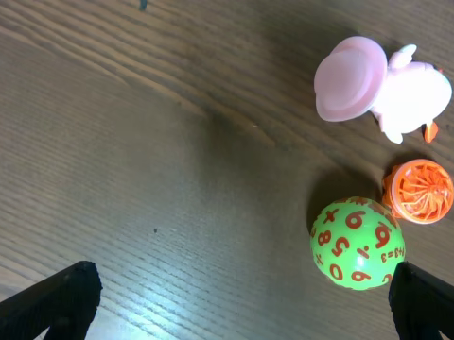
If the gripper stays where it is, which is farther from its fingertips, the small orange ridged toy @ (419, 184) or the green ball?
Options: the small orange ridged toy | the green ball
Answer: the small orange ridged toy
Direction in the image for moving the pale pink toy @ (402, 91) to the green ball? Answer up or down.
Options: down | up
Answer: down
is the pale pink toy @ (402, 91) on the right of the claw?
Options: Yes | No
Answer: Yes
